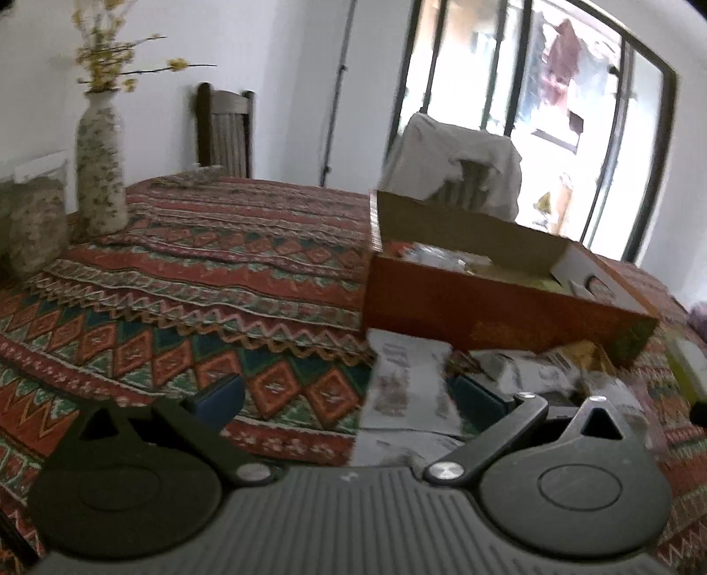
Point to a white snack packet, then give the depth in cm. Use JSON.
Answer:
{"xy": [407, 380], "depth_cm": 20.2}

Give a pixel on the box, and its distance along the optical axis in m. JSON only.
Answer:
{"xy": [486, 309], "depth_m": 0.238}

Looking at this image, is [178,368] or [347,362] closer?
[178,368]

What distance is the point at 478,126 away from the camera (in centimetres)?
184.4

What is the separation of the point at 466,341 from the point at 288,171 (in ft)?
6.044

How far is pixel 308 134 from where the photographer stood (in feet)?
5.753

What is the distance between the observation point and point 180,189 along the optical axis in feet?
1.817

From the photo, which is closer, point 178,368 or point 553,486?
point 553,486

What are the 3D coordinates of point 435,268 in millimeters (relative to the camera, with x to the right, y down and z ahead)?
(58, -18, 223)

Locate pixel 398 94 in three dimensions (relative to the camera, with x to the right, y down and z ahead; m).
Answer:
(0.279, -1.193, 1.699)

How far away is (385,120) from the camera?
5.770 feet

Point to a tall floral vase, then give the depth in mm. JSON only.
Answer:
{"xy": [100, 168], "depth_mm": 301}

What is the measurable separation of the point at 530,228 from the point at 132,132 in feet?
2.393

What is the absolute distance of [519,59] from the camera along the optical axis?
60.43 inches

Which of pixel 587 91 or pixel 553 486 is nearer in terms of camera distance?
pixel 553 486

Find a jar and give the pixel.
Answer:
(31, 220)

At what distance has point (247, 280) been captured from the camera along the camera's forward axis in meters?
0.302

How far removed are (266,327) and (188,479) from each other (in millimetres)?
200

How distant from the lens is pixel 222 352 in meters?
0.216

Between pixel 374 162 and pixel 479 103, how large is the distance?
0.842 metres

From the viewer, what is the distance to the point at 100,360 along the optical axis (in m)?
0.179
